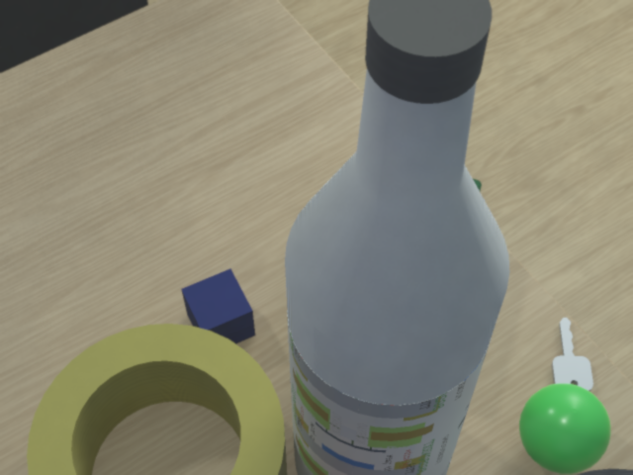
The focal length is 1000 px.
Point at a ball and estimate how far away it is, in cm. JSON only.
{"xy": [565, 428], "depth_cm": 45.9}
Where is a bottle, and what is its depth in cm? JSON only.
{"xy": [397, 258], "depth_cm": 29.6}
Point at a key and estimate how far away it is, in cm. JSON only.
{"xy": [570, 362], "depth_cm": 51.8}
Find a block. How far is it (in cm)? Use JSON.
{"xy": [220, 307], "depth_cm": 50.7}
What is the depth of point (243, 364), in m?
0.47
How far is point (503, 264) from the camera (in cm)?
32.9
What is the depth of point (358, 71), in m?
1.68
